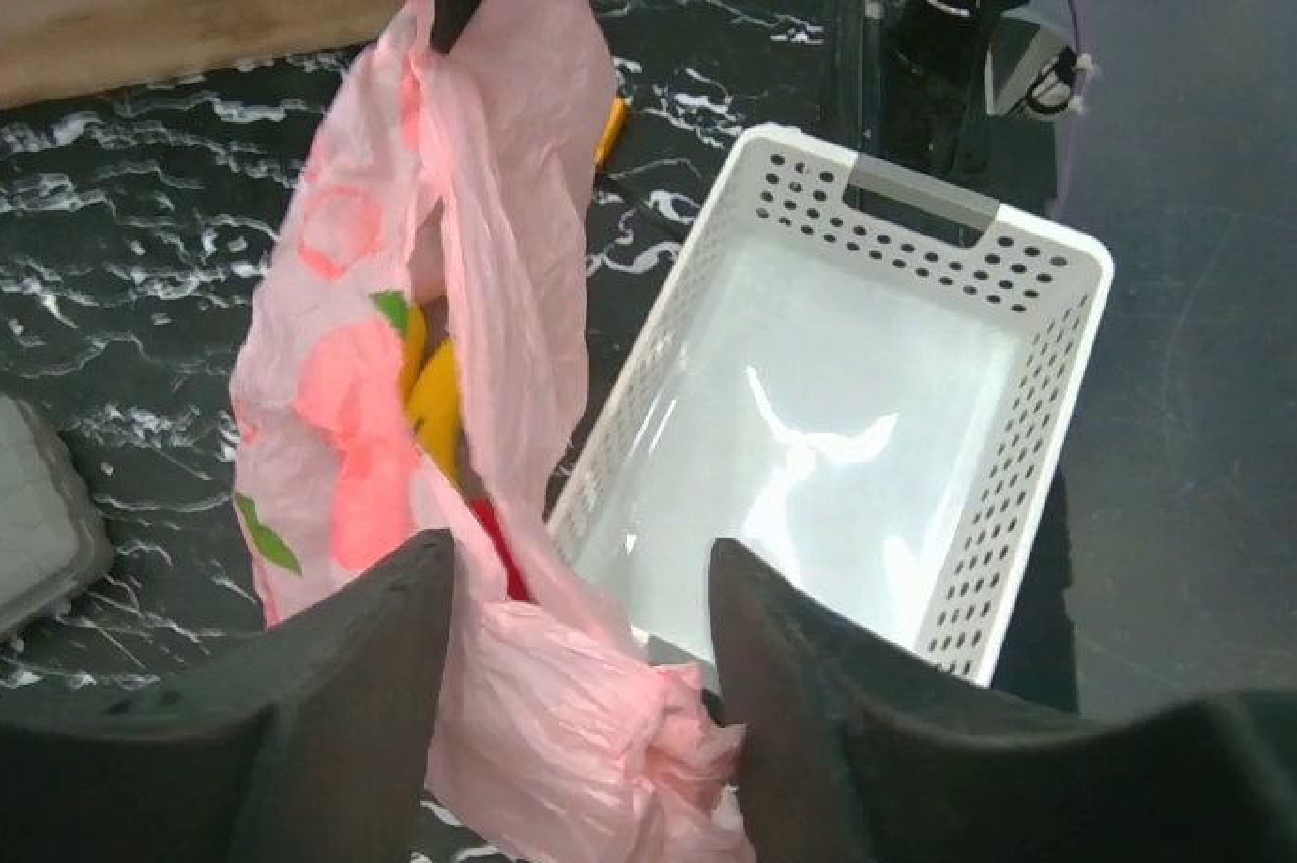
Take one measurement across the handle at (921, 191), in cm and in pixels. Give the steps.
Actual span ~ 7.8 cm
Edges: (855, 168), (995, 218)
Span in the image = sqrt((995 - 855)**2 + (218 - 168)**2) = 149 px
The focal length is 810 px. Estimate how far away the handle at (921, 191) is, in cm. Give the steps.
Depth = focal length * actual span / span in the image = 810 * 7.8 / 149 = 42.4 cm
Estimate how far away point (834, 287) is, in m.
0.510
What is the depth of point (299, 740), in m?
0.074
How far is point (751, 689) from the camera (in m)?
0.113
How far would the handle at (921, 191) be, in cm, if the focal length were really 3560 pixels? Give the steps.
Depth = focal length * actual span / span in the image = 3560 * 7.8 / 149 = 186.4 cm
